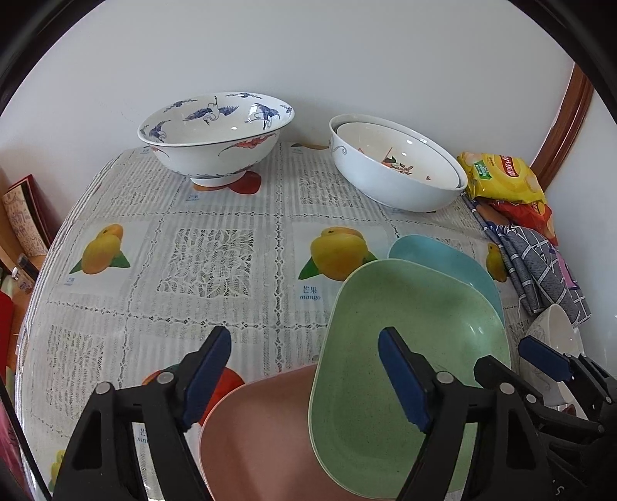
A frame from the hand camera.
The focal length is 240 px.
Quick one: depth of the surface at 432,204?
A. 23.7 centimeters
B. 42.4 centimeters
C. 75.8 centimeters

A. 23.7 centimeters

Could you figure out which of the surface at 153,184 and the surface at 231,290 is farther away?
A. the surface at 153,184
B. the surface at 231,290

A. the surface at 153,184

Estimate the camera's range to the surface at 436,233.
A. 7.1 centimeters
B. 25.9 centimeters
C. 3.7 centimeters
D. 13.6 centimeters

B. 25.9 centimeters

between the surface at 107,194 and the surface at 192,277 which is further from camera
A. the surface at 192,277
B. the surface at 107,194

B. the surface at 107,194

What depth would a depth sensor at the camera report for the surface at 173,326?
A. 29.1 centimeters
B. 8.5 centimeters
C. 15.7 centimeters

C. 15.7 centimeters

